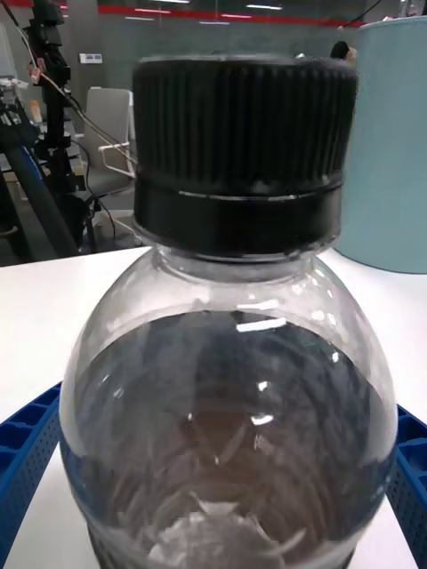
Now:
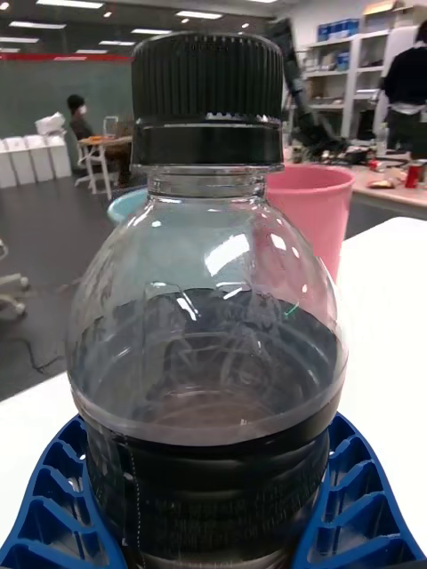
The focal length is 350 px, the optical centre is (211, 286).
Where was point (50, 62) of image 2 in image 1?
[198, 23]
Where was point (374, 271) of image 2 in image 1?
out of view
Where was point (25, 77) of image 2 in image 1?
[171, 37]
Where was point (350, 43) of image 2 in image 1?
out of view
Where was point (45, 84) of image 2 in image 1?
[188, 45]
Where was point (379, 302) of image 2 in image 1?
out of view
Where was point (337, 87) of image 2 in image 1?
out of view
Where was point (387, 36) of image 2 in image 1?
out of view
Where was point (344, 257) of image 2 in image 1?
out of view
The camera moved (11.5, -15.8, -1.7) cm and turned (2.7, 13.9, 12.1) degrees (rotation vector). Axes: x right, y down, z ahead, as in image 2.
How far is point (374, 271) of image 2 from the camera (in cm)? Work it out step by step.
Match in image 1: out of view, so can't triangulate
Depth ≈ 68.9 cm
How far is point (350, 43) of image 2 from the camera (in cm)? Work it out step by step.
Match in image 1: out of view, so can't triangulate
Depth ≈ 605.9 cm
